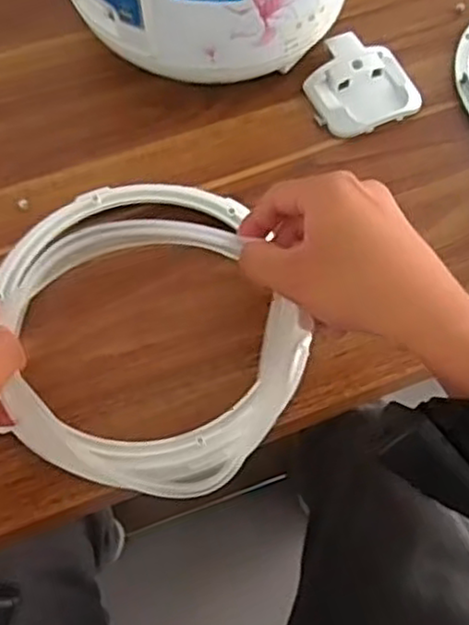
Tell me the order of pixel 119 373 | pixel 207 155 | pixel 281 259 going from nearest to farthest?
pixel 281 259 → pixel 119 373 → pixel 207 155

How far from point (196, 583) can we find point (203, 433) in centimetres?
77.0

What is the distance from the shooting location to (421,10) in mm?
561

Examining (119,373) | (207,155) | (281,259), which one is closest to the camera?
(281,259)

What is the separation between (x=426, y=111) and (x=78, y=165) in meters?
0.256

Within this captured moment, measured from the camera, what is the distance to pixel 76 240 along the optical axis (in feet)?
1.399

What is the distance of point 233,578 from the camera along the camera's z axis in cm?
107.7

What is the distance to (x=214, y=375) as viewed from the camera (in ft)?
1.407

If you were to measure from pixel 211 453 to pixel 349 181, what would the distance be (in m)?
0.167

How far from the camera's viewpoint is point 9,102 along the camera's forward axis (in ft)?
1.726

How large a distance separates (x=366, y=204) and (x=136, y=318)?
0.173 meters

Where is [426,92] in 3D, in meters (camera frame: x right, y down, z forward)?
(0.144, -0.164, 0.523)

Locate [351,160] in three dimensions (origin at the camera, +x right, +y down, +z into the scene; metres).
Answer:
(0.084, -0.108, 0.499)

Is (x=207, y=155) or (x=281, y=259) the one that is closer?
(x=281, y=259)

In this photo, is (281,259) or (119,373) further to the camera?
(119,373)

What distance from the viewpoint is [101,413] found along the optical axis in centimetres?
41.5

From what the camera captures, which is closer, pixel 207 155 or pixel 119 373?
pixel 119 373

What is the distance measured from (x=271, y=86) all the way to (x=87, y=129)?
0.141 meters

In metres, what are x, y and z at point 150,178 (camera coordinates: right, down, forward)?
(-0.058, -0.093, 0.492)

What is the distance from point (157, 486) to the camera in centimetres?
38.0

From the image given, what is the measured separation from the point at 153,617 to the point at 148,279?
764mm

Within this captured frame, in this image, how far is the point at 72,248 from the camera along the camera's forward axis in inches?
16.65

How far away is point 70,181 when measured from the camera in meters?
0.491
